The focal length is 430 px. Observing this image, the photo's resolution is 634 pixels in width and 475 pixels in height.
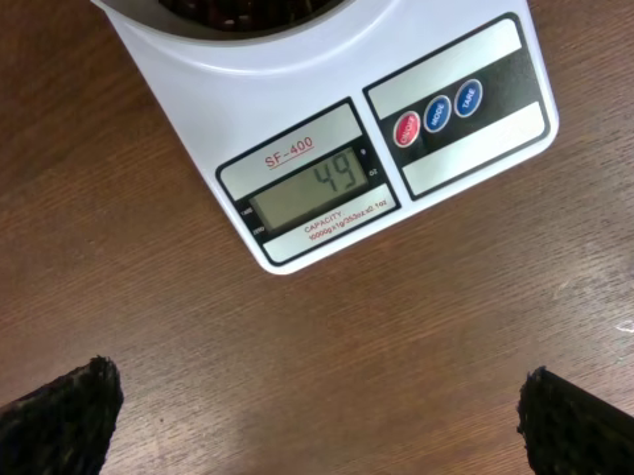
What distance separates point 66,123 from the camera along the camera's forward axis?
0.211 m

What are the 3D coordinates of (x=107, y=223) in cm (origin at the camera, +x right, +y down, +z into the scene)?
(-10.8, -0.7, 22.4)

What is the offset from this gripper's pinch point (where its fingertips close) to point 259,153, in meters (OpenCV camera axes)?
(-0.027, -0.071, 0.095)

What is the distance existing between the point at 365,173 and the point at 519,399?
162 millimetres

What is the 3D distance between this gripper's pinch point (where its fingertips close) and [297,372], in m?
0.155

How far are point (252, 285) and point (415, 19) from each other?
148mm

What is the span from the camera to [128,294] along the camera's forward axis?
0.770 ft

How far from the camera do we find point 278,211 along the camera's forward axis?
200 millimetres

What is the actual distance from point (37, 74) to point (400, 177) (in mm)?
179

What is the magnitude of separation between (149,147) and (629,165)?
0.774 feet

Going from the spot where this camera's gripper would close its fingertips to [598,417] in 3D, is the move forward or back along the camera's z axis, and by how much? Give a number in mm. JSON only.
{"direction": "back", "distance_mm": 23}

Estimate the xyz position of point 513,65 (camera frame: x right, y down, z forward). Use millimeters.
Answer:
(82, -72, 177)

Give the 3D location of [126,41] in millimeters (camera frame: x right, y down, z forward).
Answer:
(-79, -81, 179)

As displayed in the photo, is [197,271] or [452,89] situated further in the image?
[197,271]

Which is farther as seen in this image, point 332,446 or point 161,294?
point 332,446

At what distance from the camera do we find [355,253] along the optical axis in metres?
0.223

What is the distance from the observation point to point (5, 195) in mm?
223

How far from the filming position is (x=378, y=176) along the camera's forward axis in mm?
194

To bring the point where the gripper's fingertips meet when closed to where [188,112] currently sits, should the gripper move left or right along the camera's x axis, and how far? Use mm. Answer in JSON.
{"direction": "left", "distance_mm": 56}

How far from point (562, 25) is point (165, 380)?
273mm

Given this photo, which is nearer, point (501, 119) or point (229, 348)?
point (501, 119)

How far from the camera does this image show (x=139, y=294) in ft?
0.769

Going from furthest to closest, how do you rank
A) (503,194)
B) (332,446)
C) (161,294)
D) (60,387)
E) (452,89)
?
1. (332,446)
2. (161,294)
3. (503,194)
4. (452,89)
5. (60,387)

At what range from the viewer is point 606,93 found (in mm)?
196

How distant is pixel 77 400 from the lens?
0.279 feet

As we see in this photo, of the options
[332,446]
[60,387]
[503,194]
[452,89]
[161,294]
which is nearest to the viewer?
[60,387]

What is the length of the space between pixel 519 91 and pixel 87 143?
0.203 metres
